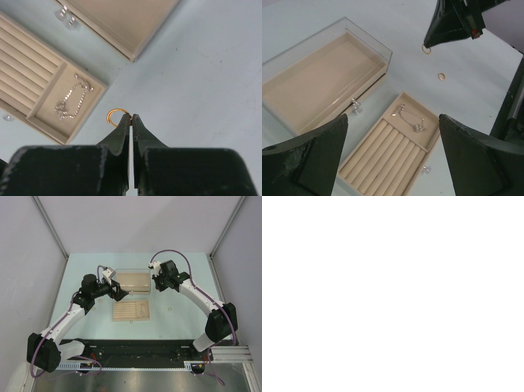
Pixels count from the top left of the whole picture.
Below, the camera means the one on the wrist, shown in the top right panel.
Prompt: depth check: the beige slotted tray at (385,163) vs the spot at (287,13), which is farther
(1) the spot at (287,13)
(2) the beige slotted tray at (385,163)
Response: 1

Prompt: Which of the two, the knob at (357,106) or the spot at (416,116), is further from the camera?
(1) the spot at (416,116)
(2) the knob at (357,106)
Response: 1

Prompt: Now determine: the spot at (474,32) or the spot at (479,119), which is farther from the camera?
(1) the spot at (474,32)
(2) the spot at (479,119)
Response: 2

